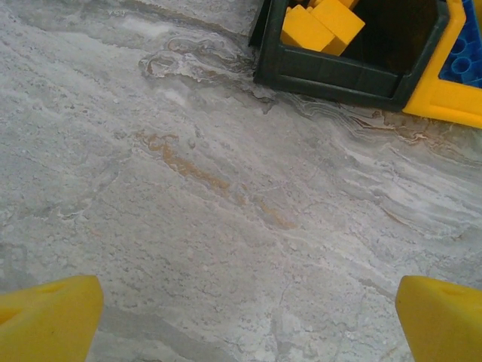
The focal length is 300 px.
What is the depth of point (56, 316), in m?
0.07
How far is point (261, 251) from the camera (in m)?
0.20
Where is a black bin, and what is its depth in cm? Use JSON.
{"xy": [377, 73], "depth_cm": 21.0}
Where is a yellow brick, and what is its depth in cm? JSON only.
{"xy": [303, 32], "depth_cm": 21.8}
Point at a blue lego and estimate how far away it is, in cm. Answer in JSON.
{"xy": [462, 67], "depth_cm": 26.7}
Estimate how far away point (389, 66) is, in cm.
22.9
